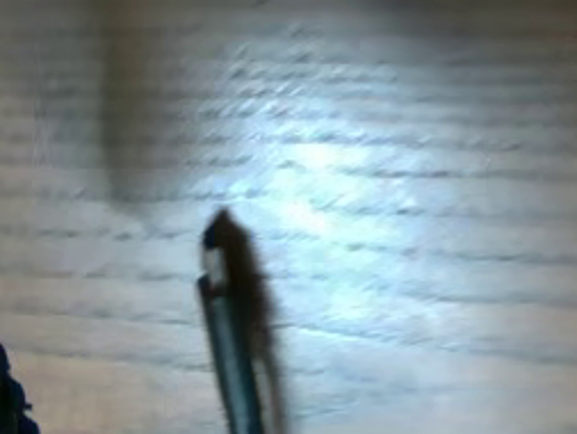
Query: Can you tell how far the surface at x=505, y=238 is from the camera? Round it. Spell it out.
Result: twelve centimetres
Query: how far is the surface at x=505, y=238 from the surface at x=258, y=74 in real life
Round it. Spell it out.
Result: five centimetres
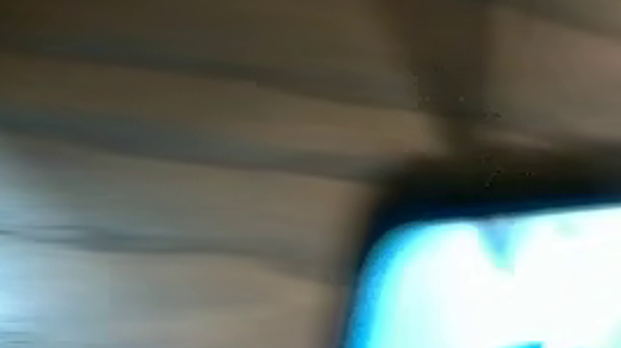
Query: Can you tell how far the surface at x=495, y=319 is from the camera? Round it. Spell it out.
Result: thirteen centimetres
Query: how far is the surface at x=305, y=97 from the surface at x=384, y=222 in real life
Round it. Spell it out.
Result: three centimetres
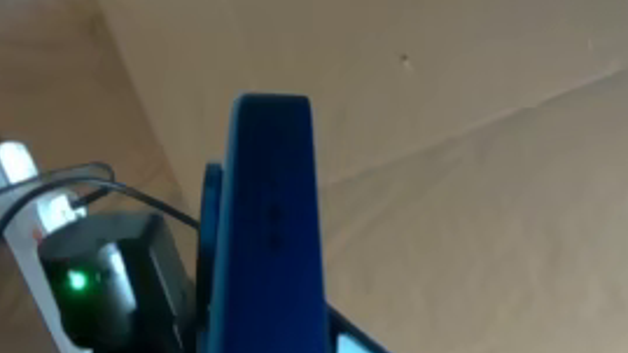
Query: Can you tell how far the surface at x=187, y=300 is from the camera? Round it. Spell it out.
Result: forty-three centimetres
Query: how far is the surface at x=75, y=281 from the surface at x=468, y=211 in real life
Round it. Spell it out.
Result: seventy-one centimetres
